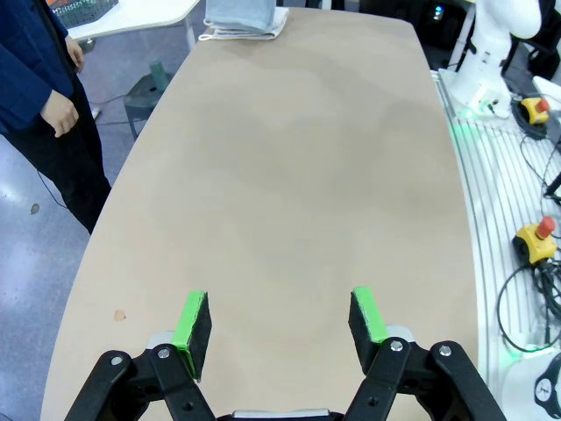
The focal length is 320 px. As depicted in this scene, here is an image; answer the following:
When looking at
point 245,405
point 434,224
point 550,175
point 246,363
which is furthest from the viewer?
point 550,175

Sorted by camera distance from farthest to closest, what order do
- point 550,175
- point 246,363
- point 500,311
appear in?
point 550,175
point 500,311
point 246,363

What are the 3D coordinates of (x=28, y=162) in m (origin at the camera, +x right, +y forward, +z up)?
(-1.808, 1.761, 0.386)

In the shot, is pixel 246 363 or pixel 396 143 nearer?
pixel 246 363

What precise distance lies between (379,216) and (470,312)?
7.80 inches

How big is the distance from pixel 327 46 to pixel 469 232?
1.809 ft

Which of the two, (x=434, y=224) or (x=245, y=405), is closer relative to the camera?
(x=245, y=405)

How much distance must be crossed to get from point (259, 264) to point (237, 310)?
0.070 m

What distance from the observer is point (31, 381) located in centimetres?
105.3

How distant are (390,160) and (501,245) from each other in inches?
13.54

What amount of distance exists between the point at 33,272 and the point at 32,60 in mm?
1281

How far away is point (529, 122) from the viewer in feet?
2.478

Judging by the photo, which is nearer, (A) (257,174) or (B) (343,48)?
(A) (257,174)

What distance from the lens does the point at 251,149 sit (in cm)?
53.2

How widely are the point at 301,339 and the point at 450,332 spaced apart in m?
0.202

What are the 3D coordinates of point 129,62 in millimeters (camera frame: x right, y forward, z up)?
(-1281, 2288, 1310)

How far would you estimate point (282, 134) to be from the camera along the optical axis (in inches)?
21.52

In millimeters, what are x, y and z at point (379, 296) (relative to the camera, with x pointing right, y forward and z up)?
(133, 397, -105)

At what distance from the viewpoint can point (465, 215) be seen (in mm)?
455

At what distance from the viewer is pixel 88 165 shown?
0.886 meters

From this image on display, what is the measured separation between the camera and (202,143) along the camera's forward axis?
0.543 m

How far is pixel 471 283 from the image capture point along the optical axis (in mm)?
398

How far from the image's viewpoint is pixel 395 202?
47.0 centimetres
